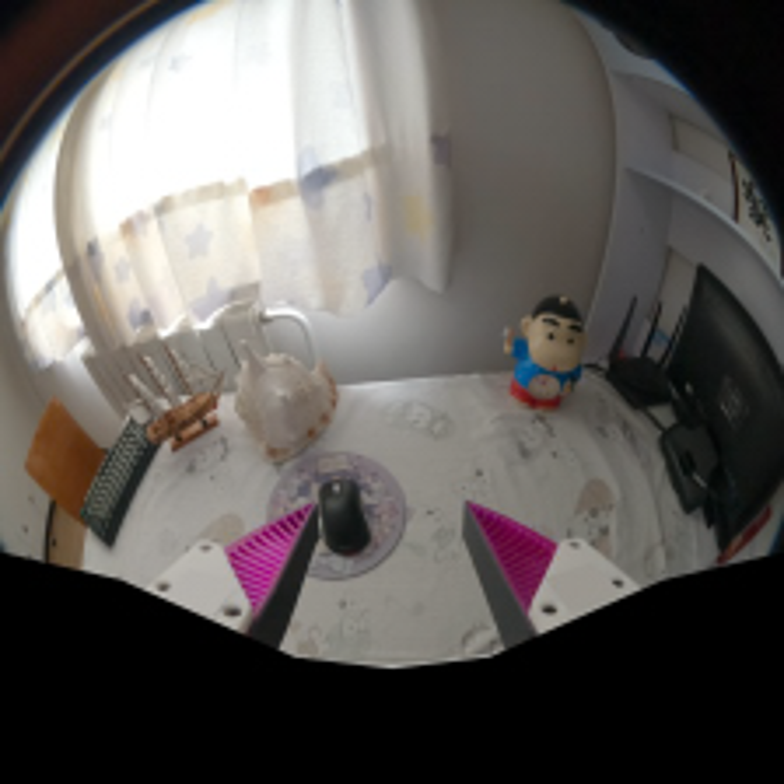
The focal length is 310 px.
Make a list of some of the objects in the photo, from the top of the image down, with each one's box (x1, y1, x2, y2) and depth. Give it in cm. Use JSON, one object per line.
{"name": "cartoon boy figurine", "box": [504, 298, 584, 410], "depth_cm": 45.8}
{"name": "large conch shell", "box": [234, 343, 336, 462], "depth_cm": 46.4}
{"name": "wooden model ship", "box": [130, 343, 224, 452], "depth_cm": 49.1}
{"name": "round purple mouse pad", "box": [266, 452, 406, 581], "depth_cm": 48.2}
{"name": "black computer mouse", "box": [318, 480, 371, 556], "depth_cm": 39.5}

